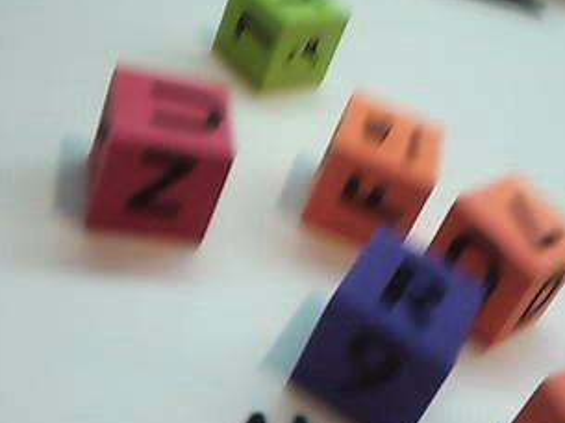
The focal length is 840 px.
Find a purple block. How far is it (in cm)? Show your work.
Pixel: (391, 331)
Edges: (344, 414), (433, 260)
Size in pixels = √((433 − 344)² + (414 − 260)²) = 178 px
Actual size ≈ 6.8 cm
Depth = focal length × actual size / size in pixels = 840 × 6.8 / 178 = 32.1 cm
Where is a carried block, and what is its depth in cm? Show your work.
Pixel: (162, 154)
Edges: (147, 232), (174, 77)
Size in pixels = √((174 − 147)² + (232 − 77)²) = 157 px
Actual size ≈ 6.8 cm
Depth = focal length × actual size / size in pixels = 840 × 6.8 / 157 = 36.4 cm
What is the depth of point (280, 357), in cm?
34.0
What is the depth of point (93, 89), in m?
0.431
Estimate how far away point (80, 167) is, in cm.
38.4
